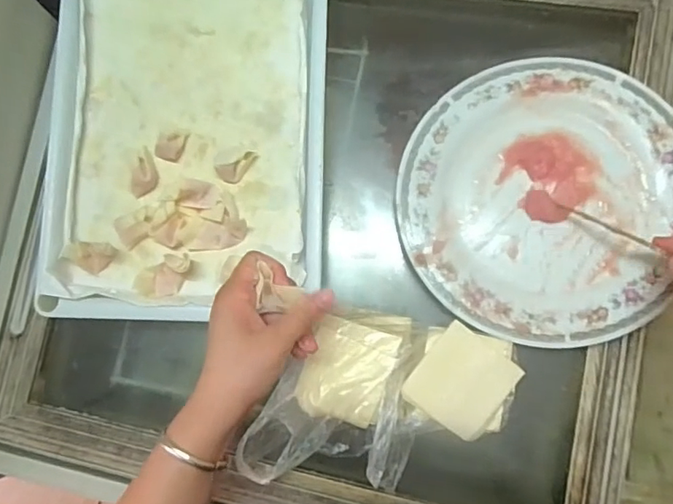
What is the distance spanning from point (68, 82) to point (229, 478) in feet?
1.348

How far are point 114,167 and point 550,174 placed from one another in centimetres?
40.4

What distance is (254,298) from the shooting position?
14.77 inches

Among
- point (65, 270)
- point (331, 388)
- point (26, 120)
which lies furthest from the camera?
point (26, 120)

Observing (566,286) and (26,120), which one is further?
(26,120)

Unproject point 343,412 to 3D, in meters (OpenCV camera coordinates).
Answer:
(0.005, 0.131, 0.427)

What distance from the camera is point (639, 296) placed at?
1.499ft

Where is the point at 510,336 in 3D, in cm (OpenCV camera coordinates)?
(14.7, 7.2, 45.8)

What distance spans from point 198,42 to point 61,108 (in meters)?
0.149

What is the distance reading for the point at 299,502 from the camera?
468 millimetres

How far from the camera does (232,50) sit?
508 millimetres

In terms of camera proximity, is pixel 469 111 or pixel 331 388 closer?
pixel 331 388

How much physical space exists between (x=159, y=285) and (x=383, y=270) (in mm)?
209

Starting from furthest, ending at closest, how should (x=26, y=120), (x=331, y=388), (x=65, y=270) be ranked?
(x=26, y=120) > (x=65, y=270) > (x=331, y=388)

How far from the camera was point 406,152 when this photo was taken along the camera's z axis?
490mm

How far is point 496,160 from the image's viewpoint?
0.487m

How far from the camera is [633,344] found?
0.471m

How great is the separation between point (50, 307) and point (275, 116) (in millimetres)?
278

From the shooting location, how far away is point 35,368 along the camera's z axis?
503mm

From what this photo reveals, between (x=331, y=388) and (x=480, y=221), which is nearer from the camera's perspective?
(x=331, y=388)

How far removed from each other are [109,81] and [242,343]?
0.329 metres

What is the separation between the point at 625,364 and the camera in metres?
0.470

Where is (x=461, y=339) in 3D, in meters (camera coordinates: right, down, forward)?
(0.102, 0.072, 0.439)
